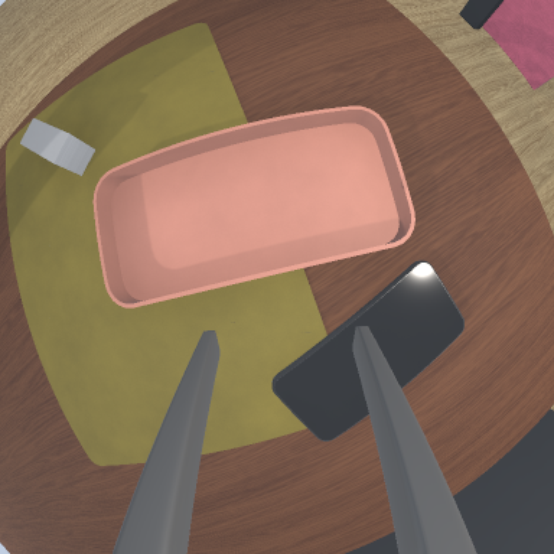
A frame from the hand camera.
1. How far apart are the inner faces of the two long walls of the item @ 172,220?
0.10 metres
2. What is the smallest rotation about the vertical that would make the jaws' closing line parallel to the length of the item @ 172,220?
11 degrees
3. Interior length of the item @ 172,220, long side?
0.21 metres
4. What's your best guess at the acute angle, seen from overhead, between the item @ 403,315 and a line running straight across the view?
39 degrees
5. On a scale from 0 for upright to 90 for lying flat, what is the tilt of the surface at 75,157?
0 degrees
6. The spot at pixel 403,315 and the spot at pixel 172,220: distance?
0.18 metres
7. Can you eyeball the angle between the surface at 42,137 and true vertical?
90 degrees
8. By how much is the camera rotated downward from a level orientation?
88 degrees
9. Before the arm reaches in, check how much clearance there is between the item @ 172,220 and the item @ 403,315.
0.02 metres
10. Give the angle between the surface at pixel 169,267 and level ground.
0 degrees
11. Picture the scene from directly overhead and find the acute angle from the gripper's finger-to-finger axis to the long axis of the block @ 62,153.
30 degrees
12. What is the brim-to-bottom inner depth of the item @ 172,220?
0.02 metres
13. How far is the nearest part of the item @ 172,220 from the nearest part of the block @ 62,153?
0.04 metres
